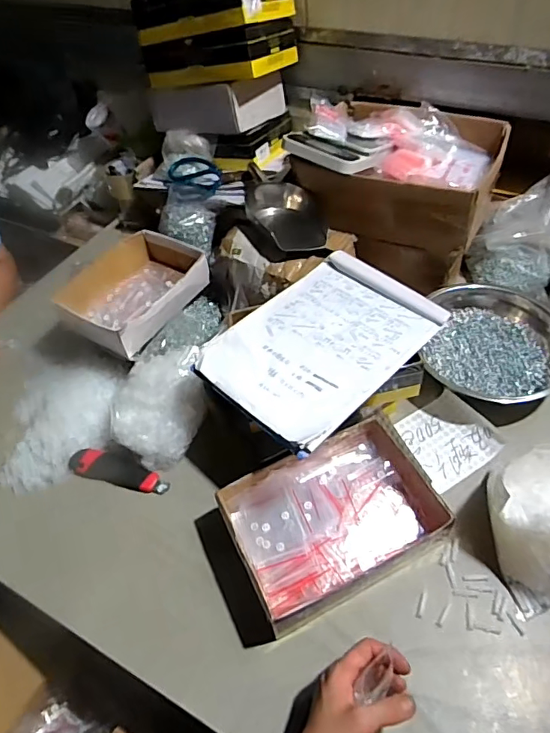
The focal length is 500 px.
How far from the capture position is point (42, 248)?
4.126ft

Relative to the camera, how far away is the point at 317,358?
662 mm

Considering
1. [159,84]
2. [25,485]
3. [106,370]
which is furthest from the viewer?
[159,84]

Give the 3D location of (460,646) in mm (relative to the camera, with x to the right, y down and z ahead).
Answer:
(212, 320, 576)

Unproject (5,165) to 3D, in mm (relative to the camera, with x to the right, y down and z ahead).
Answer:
(-730, -545, 1349)

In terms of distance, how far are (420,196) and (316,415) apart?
41.3 centimetres

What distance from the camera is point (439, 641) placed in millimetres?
581

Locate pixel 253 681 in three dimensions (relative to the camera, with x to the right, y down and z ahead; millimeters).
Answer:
(-24, 352, 568)

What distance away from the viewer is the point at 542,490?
24.09 inches

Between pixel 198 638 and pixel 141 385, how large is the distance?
1.167 ft

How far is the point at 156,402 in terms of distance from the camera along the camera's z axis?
0.744m

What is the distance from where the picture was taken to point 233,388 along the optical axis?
0.638 meters

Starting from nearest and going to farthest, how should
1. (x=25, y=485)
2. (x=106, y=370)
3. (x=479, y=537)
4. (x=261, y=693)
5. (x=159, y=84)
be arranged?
(x=261, y=693), (x=479, y=537), (x=25, y=485), (x=106, y=370), (x=159, y=84)

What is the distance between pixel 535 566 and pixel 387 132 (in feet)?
2.325

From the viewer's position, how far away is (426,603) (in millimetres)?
606

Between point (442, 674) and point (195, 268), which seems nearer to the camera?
point (442, 674)

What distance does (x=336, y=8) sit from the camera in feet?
2.912

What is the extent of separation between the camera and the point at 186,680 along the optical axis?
573 mm

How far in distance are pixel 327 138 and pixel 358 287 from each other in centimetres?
28.2

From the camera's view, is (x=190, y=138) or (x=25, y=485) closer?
(x=25, y=485)

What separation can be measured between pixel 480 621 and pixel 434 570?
0.071 metres

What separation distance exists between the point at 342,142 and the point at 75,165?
815 mm

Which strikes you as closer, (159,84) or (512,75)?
(512,75)
